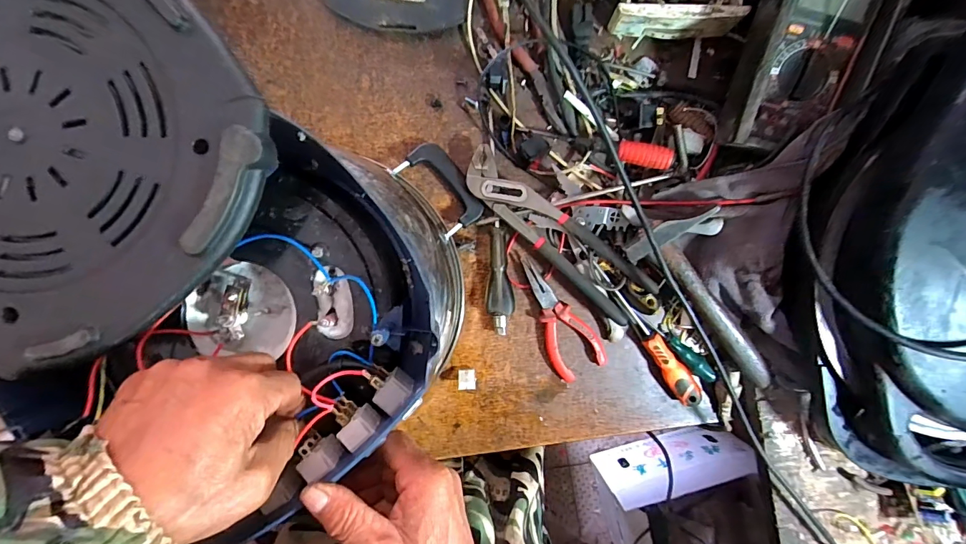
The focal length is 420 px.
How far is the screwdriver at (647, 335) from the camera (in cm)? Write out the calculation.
Edge pixels: (585, 259), (698, 404)
Physical span parallel to the image plane ≈ 20.9 cm
Span in pixels = √((698 − 585)² + (404 − 259)²) = 184 px
Distance = focal length × physical span / span in pixels = 420 × 20.9 / 184 = 47.7 cm
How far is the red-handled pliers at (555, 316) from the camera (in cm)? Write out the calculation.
Edge pixels: (519, 255), (606, 364)
Physical span parallel to the image plane ≈ 15.7 cm
Span in pixels = √((606 − 519)² + (364 − 255)²) = 139 px
Distance = focal length × physical span / span in pixels = 420 × 15.7 / 139 = 47.4 cm
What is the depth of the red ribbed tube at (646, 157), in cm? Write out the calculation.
Edge pixels: (617, 150), (675, 160)
Physical span parallel to the image plane ≈ 6.2 cm
Span in pixels = √((675 − 617)² + (160 − 150)²) = 59 px
Distance = focal length × physical span / span in pixels = 420 × 6.2 / 59 = 44.1 cm
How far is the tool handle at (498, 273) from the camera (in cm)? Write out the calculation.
Edge pixels: (498, 222), (498, 335)
Physical span parallel to the image plane ≈ 12.7 cm
Span in pixels = 335 − 222 = 113 px
Distance = focal length × physical span / span in pixels = 420 × 12.7 / 113 = 47.2 cm
